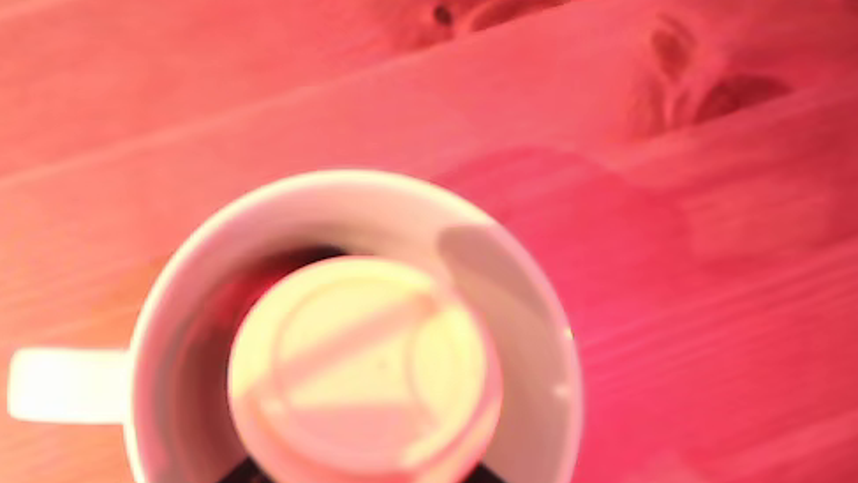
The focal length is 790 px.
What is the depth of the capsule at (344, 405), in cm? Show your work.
Physical span ≈ 3.3 cm
Endpoints: (273, 477), (454, 296)
Span in the image = √((454 − 273)² + (477 − 296)²) = 256 px
Distance from the camera = focal length × physical span ÷ span in the image = 790 × 3.3 ÷ 256 = 10.2 cm
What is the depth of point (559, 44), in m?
0.237
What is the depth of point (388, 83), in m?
0.233
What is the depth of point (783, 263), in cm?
23.3
